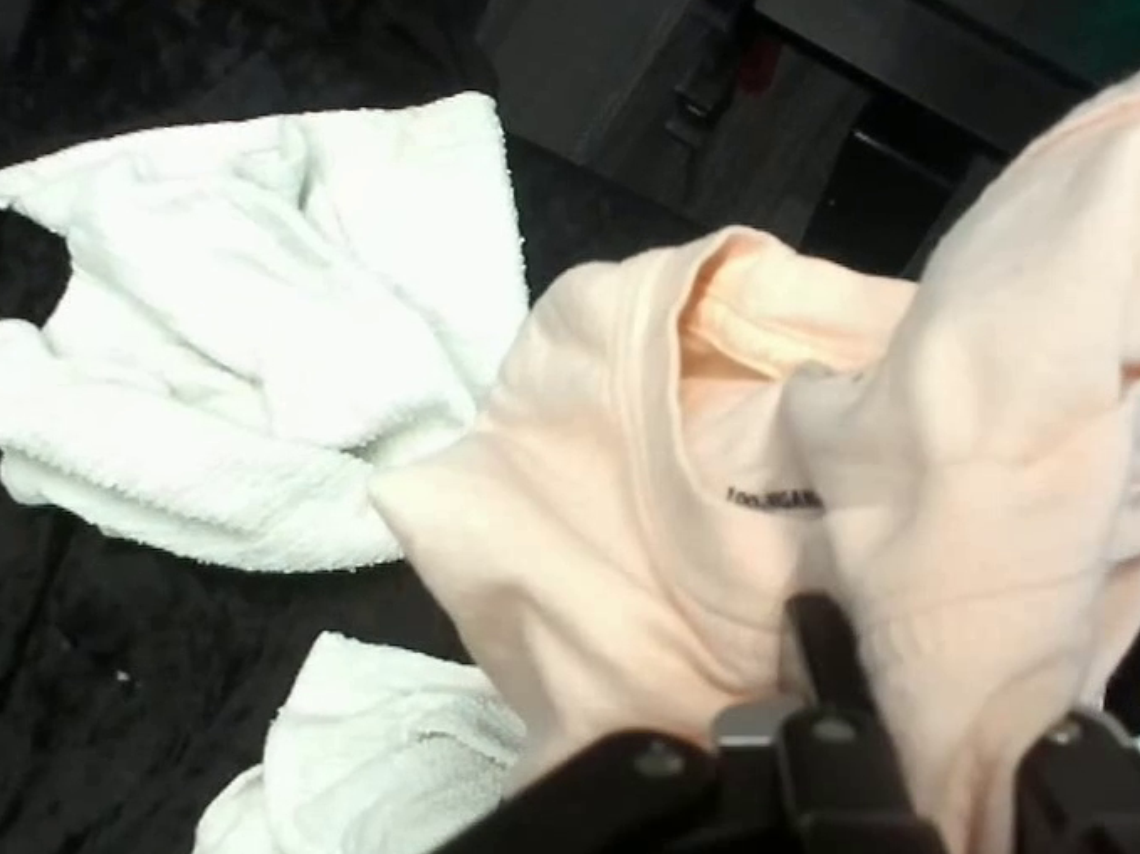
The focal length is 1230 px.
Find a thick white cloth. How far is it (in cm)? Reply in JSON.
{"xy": [264, 351], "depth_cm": 48.4}
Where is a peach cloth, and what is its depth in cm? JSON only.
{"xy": [942, 448], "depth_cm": 14.1}
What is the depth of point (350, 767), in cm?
47.3
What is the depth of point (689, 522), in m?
0.169
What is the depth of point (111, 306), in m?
0.510
